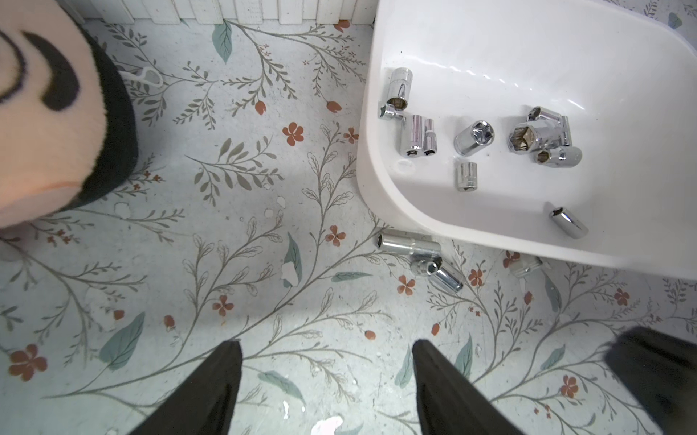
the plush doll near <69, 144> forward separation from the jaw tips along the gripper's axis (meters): 0.041
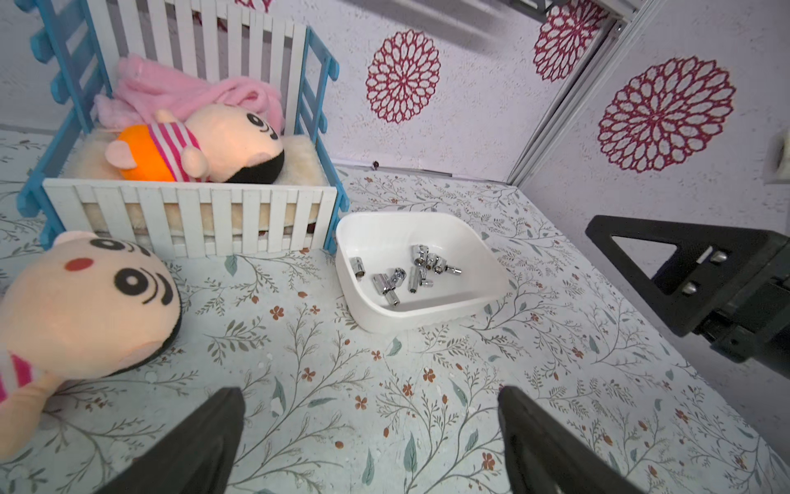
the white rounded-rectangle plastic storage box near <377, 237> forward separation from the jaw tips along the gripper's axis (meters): 0.316
